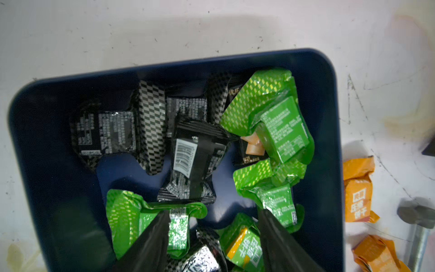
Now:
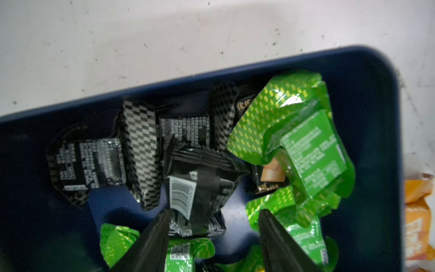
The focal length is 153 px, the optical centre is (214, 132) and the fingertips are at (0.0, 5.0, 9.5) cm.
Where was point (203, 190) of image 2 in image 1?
[201, 150]
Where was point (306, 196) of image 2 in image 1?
[279, 162]
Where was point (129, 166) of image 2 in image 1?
[139, 135]
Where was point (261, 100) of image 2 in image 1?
[247, 88]
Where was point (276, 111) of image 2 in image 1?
[258, 98]
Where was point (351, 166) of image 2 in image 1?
[311, 141]
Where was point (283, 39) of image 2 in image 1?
[265, 44]
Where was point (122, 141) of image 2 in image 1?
[135, 114]
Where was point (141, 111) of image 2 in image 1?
[154, 90]
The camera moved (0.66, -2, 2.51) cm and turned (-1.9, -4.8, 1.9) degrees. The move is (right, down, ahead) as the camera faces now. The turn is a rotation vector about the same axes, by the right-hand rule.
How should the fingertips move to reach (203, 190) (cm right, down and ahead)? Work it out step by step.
Same point in image 1: (201, 150)
Lens distortion: small
Without the rotation = (201, 150) rotated by (1.9, 4.8, -1.9) degrees = (214, 145)
Disparity in y = 145 − 190 = -45 px
Pixels from centre = 145 − 132 = 13 px
Depth = (focal length × move down − pixels from centre × move ahead) / disparity = (153 × (-2) − 13 × 2.51) / (-45) = (-306 − 32.63) / (-45) = -338.63 / (-45) = 7.5 cm
Right of the camera ≈ -0.5 cm
Down from the camera ≈ 2.7 cm
Offset = (right, down, depth) − fingertips = (-0.5, 2.7, 7.5) − (0.0, 5.0, 9.5) = (-0.5, -2.3, -2.0) cm
Is that point where the fingertips would close? no
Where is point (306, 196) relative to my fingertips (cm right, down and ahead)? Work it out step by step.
Same point in image 1: (279, 162)
Lens distortion: small
Without the rotation = (279, 162) rotated by (1.9, 4.8, -1.9) degrees = (295, 155)
Disparity in y = 155 − 196 = -41 px
Pixels from centre = 155 − 132 = 23 px
Depth = (focal length × move down − pixels from centre × move ahead) / disparity = (153 × (-2) − 23 × 2.51) / (-41) = (-306 − 57.73) / (-41) = -363.73 / (-41) = 8.9 cm
Right of the camera ≈ 5.4 cm
Down from the camera ≈ 3.5 cm
Offset = (right, down, depth) − fingertips = (5.4, 3.5, 8.9) − (0.0, 5.0, 9.5) = (5.4, -1.5, -0.6) cm
Is that point where the fingertips would close? no
